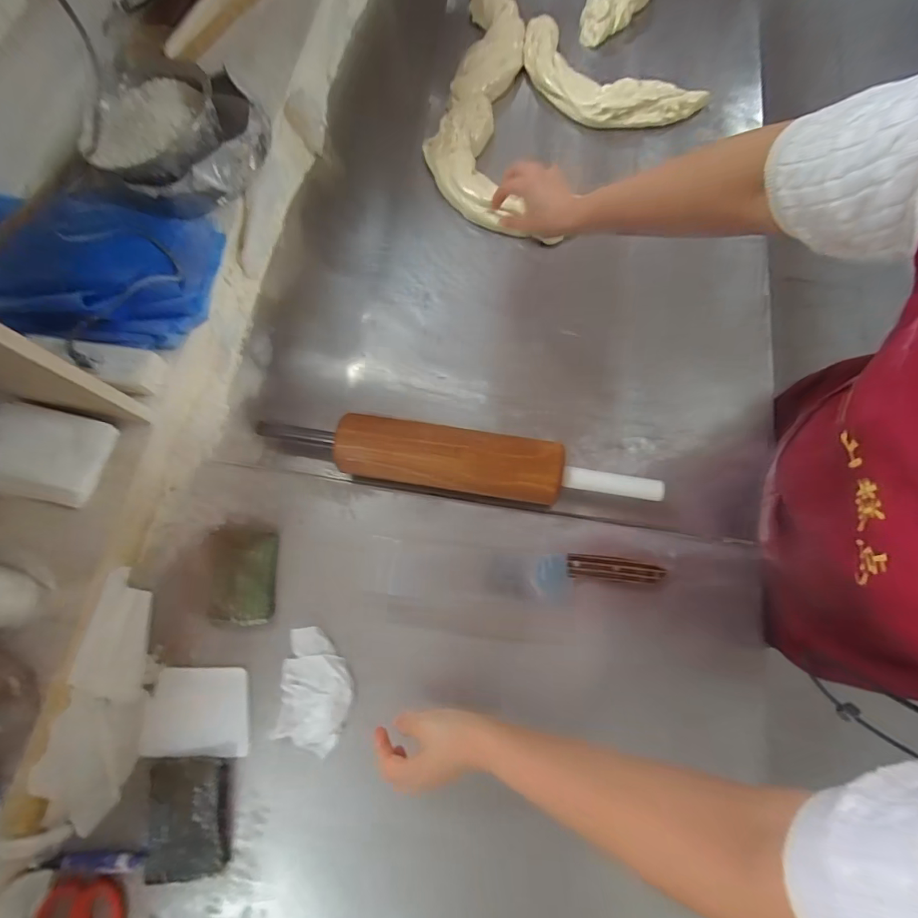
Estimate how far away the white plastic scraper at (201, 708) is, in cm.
53.8
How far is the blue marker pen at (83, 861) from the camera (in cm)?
49.8
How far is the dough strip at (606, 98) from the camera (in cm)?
82.0
